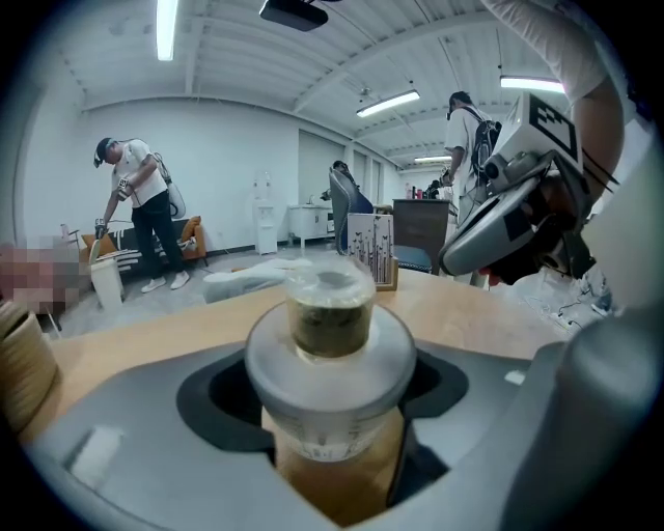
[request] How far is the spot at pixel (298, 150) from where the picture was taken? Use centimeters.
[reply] Approx. 299.6 centimeters.
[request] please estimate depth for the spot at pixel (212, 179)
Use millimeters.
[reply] Approx. 2040 millimeters.
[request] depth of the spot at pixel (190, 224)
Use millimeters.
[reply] Approx. 1574 millimeters.
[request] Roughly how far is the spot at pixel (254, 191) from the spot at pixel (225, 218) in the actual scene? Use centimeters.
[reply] Approx. 72.7 centimeters.
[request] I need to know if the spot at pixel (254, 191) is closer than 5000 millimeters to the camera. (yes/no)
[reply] Yes.
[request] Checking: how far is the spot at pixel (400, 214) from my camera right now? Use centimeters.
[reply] Approx. 128.4 centimeters.
